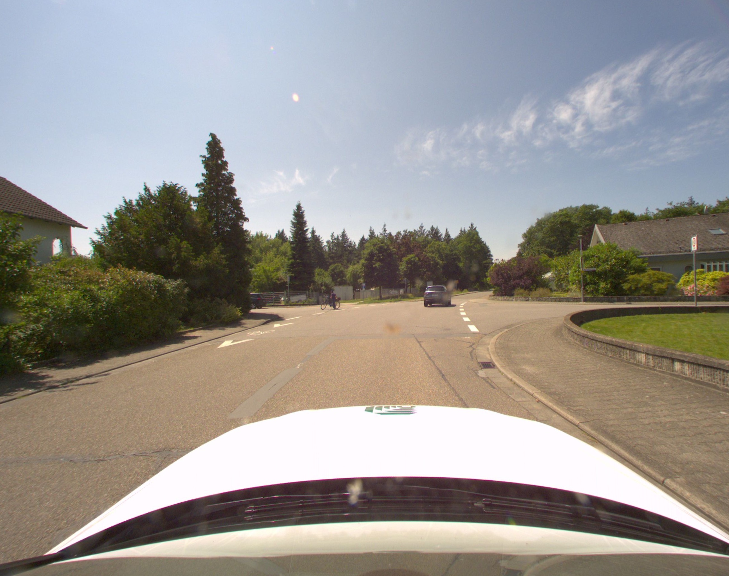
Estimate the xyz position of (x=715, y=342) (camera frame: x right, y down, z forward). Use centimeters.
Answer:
(784, 121, 643)

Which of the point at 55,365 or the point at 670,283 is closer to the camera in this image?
the point at 55,365

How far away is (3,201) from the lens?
16.8 m

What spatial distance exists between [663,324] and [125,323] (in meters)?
16.6

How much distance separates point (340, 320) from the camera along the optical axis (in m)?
15.7

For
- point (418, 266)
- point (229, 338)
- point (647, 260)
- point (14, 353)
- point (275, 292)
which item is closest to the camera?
point (14, 353)

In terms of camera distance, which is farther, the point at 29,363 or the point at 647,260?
the point at 647,260

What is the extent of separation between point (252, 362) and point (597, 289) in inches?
1057

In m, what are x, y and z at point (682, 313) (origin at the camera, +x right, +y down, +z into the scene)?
(13.14, 1.05, 12.00)

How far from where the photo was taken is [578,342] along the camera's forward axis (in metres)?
6.82

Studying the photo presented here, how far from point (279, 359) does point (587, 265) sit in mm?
26620

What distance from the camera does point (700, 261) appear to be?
22.7 metres

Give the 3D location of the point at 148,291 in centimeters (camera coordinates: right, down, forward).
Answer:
(-687, 10, 1053)

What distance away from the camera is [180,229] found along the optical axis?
55.2 ft

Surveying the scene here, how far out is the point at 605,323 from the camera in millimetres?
10342

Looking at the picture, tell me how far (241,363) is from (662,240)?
34.3m

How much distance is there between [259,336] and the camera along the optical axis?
11.3 metres

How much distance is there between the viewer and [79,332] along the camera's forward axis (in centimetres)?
825

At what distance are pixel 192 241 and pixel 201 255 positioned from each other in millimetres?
1464

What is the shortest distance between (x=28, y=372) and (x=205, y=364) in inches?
138

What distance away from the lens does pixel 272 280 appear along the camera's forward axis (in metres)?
41.3

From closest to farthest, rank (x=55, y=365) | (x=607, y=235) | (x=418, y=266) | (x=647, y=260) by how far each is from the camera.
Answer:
(x=55, y=365) → (x=647, y=260) → (x=607, y=235) → (x=418, y=266)

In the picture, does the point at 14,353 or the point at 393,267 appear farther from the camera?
the point at 393,267
